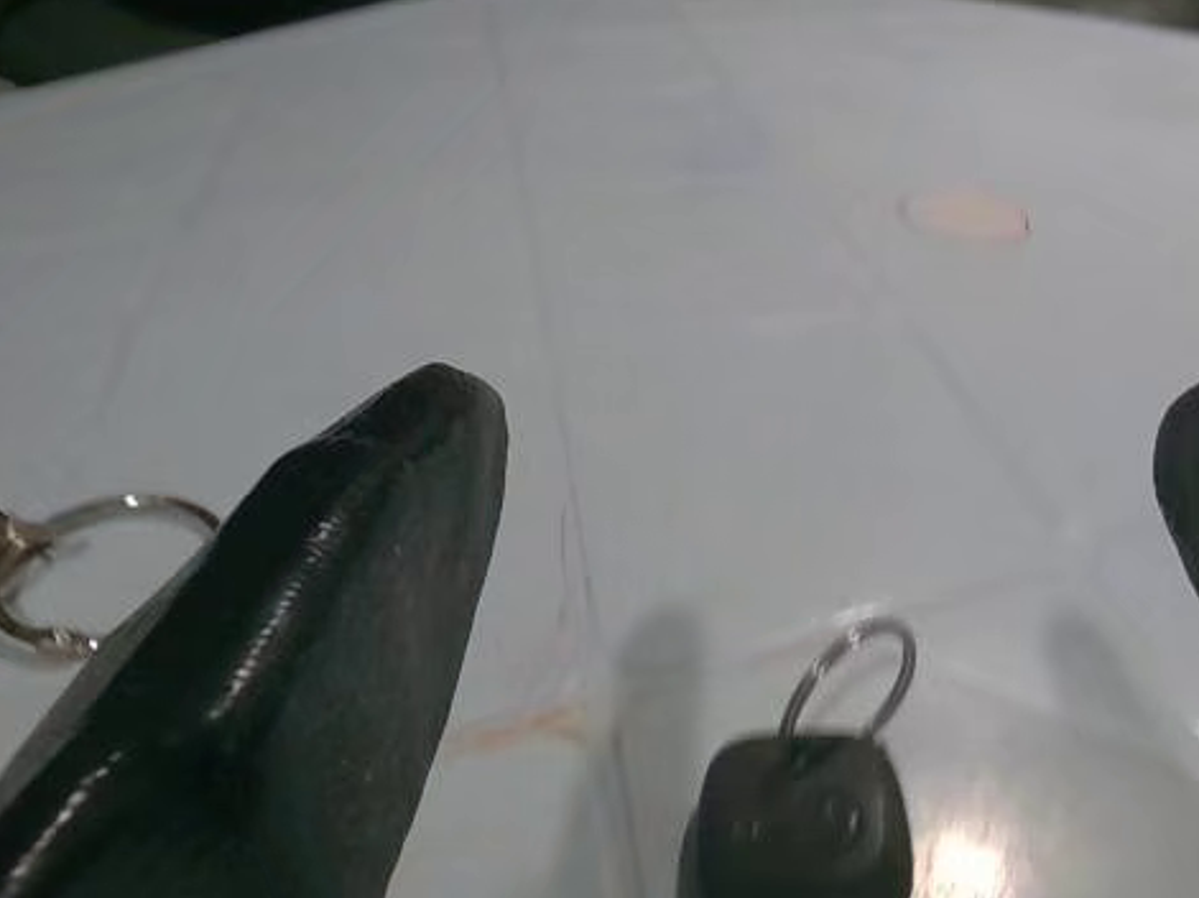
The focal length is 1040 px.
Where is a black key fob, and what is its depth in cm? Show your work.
Position in the image: (802, 835)
Edge pixels: (697, 801), (904, 801)
Size in the image = 904 - 697 = 207 px
Physical size ≈ 3.1 cm
Depth = focal length · physical size / size in the image = 1040 · 3.1 / 207 = 15.6 cm
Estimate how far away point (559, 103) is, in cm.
47.2
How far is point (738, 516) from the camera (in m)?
0.237
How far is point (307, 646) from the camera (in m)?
0.061
